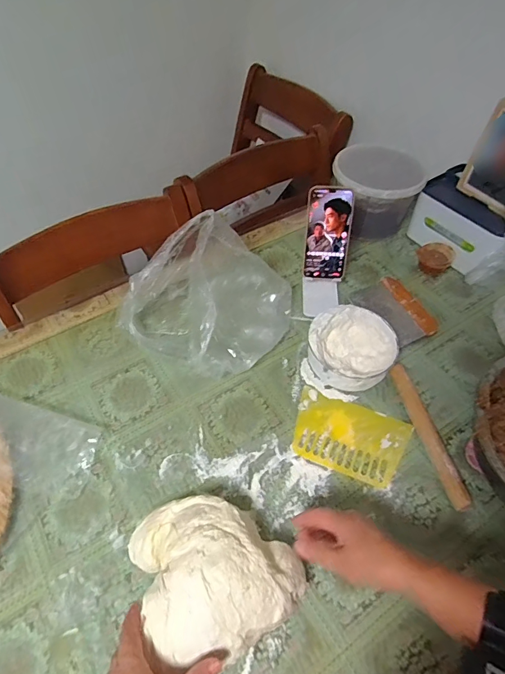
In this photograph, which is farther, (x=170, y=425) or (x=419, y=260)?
(x=419, y=260)

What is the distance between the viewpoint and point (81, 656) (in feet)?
1.534

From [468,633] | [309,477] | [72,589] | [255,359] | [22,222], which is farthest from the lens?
[22,222]

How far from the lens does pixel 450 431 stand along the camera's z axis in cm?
64.1

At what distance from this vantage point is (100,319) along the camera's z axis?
76.3 centimetres

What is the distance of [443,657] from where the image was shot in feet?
1.532

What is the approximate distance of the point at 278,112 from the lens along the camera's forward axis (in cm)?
121.2

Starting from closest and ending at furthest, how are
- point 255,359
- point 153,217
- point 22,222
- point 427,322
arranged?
point 255,359
point 427,322
point 153,217
point 22,222

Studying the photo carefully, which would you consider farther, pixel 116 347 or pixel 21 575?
pixel 116 347

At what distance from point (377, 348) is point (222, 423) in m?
0.280

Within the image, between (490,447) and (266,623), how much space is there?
33.0 centimetres

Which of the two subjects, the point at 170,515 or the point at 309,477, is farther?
the point at 309,477

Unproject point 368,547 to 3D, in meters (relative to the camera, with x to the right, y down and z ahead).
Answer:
(0.116, 0.210, 0.421)

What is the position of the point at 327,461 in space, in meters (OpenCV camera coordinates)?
(0.107, 0.178, 0.602)

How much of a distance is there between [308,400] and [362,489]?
151 mm

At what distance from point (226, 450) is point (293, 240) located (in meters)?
0.494

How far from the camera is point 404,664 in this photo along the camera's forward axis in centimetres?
46.9

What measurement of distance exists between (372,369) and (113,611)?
477mm

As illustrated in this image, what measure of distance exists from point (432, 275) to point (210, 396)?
0.512m

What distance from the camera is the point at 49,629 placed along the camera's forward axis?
0.480 m

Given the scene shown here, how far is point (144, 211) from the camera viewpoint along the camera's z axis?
2.727ft

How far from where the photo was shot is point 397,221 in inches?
34.47

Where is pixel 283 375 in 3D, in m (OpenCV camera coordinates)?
(0.052, 0.064, 0.697)
